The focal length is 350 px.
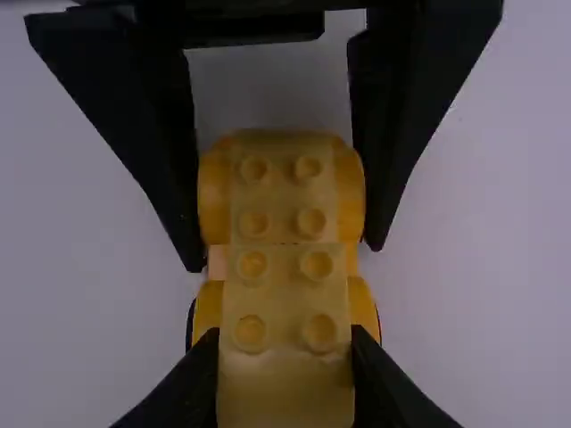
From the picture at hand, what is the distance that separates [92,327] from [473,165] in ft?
0.55

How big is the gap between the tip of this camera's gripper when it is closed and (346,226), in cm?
4.0

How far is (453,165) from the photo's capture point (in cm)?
15.1

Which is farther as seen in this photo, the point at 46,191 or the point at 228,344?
the point at 46,191

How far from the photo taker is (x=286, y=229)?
0.324ft

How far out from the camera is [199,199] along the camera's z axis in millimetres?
103

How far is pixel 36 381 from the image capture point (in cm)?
12.4

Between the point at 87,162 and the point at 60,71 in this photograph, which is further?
the point at 87,162

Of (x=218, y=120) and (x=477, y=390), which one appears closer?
(x=477, y=390)

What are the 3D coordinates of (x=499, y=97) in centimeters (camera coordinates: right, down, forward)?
(9.8, -5.6, 16.0)

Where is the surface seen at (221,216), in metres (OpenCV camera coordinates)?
(-0.019, -0.001, 0.103)

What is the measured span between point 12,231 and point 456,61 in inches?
6.46

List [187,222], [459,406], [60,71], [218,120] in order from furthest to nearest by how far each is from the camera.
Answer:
1. [218,120]
2. [459,406]
3. [187,222]
4. [60,71]

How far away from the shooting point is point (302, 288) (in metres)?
0.09

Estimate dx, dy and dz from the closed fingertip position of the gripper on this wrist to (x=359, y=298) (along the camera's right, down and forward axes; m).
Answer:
(0.021, -0.010, 0.012)

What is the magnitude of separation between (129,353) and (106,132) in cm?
8.5

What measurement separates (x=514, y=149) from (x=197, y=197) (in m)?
0.14

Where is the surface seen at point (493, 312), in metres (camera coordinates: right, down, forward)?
(0.081, 0.037, 0.135)

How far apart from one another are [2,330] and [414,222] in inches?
6.43

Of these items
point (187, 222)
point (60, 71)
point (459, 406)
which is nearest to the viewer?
point (60, 71)

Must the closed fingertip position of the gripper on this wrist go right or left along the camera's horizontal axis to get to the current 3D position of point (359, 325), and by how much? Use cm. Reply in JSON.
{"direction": "right", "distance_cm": 1.8}

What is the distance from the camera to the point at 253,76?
16.0 centimetres

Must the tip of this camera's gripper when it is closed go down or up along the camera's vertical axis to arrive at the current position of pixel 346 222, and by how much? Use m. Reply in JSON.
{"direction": "up", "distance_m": 0.034}

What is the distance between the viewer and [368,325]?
103mm

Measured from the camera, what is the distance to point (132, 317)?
0.13 m

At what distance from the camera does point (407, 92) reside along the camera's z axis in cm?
8.5
